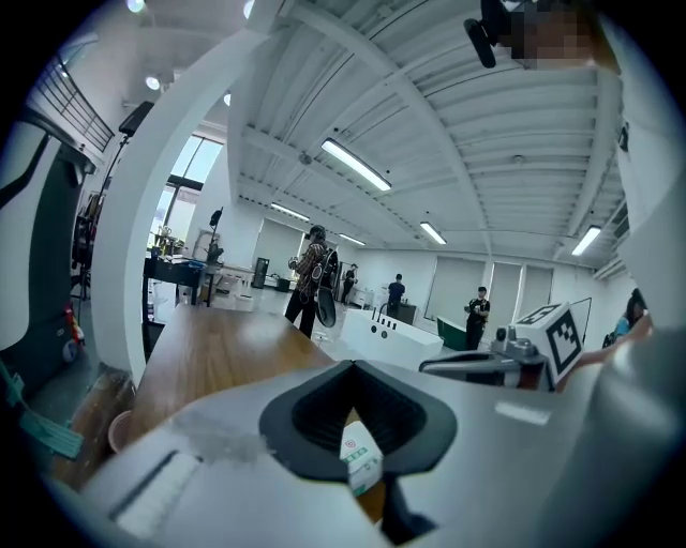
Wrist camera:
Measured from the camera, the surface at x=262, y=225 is 4.71 m away.
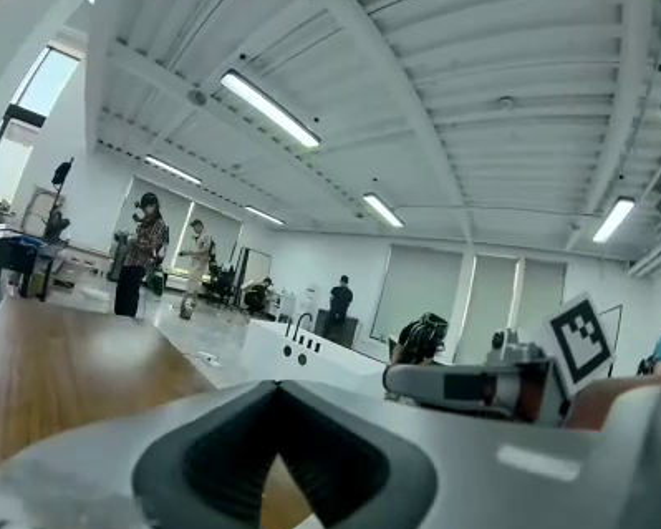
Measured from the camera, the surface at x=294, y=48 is 1.65 m away.
